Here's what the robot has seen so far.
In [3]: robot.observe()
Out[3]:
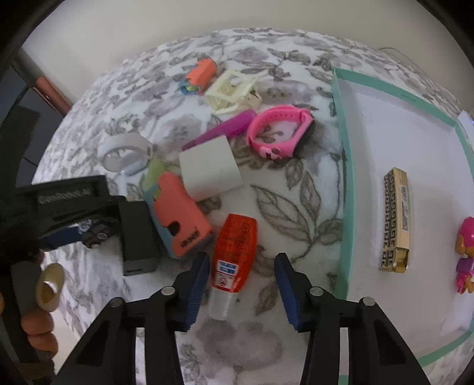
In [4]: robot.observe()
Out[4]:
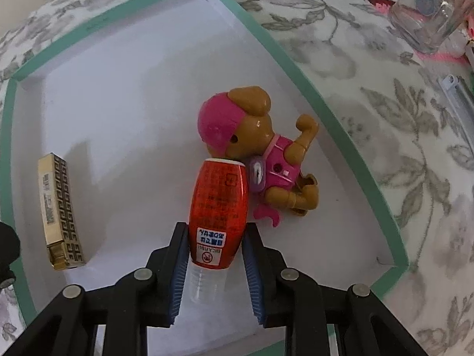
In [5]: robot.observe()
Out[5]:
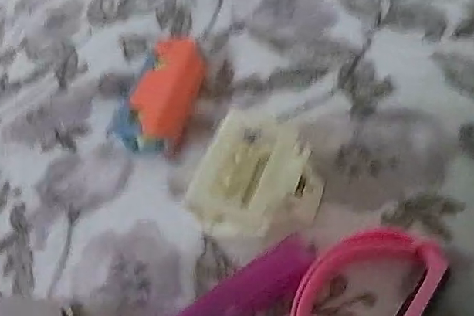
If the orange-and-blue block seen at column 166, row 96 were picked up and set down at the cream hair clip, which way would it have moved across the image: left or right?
Right
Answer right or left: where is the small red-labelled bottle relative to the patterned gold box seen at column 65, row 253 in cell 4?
Right
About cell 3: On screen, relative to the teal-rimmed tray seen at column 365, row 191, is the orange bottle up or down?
Down
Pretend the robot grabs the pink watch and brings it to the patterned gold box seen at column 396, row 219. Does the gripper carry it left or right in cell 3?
Right
